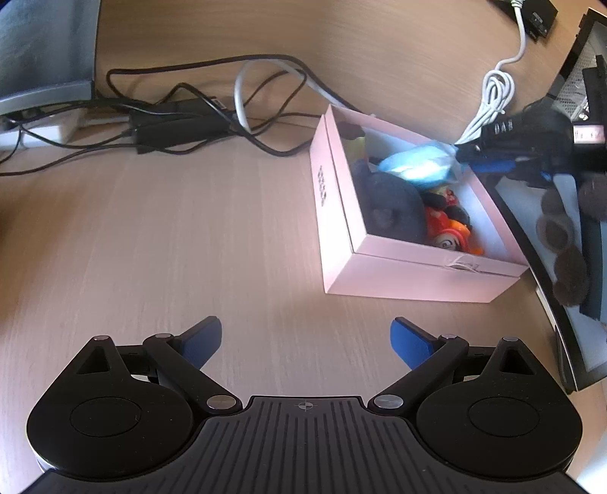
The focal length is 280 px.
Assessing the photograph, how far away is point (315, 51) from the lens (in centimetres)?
28.7

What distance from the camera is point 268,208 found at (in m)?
0.263

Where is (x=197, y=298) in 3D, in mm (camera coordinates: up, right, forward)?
(-35, -74, 192)

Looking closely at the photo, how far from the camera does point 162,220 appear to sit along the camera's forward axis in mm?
222

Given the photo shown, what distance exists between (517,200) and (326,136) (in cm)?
31.0

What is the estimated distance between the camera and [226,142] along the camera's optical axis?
30.9 cm

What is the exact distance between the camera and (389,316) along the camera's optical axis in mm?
232

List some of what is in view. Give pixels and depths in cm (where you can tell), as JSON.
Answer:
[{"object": "dark monitor", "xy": [569, 212]}, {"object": "bundled white cable", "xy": [493, 99]}, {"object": "blue-white tissue packet", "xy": [413, 167]}, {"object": "pink box", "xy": [334, 212], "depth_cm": 22.5}]

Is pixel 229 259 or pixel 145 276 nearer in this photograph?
pixel 145 276

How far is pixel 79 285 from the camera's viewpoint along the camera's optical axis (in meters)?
0.165

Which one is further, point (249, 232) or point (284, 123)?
point (284, 123)

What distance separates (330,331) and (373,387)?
0.054 metres

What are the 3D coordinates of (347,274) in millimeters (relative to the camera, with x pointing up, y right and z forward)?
(-18, 35, 208)

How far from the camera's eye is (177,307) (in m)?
0.184

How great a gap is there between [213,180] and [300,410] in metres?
0.251

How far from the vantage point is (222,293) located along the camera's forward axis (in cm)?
20.1

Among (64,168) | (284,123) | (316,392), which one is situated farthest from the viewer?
(284,123)

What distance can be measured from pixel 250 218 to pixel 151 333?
0.132m
